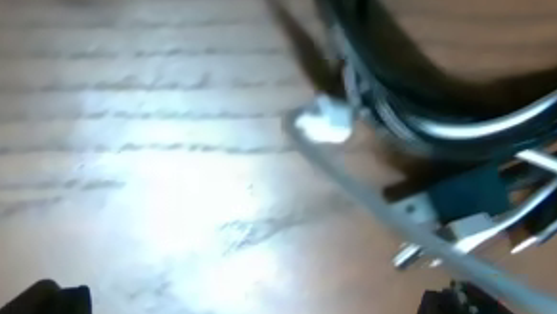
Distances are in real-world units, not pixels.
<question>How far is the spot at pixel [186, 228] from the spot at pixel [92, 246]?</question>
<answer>The distance of the spot at pixel [186, 228] from the spot at pixel [92, 246] is about 2.5 cm.</answer>
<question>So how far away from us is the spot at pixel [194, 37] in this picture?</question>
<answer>From the viewpoint of this photo, the spot at pixel [194, 37] is 14.3 cm away.</answer>
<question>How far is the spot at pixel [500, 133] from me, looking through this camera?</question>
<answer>The spot at pixel [500, 133] lies at roughly 16.3 cm from the camera.</answer>
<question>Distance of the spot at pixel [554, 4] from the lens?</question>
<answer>The distance between the lens and the spot at pixel [554, 4] is 15.8 cm.</answer>
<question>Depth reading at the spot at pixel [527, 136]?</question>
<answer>From the viewpoint of this photo, the spot at pixel [527, 136] is 16.5 cm away.</answer>
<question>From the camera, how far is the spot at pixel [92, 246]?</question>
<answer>The z-distance from the camera to the spot at pixel [92, 246] is 16.6 cm.</answer>
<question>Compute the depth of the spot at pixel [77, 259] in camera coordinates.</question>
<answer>The spot at pixel [77, 259] has a depth from the camera of 16.8 cm.</answer>
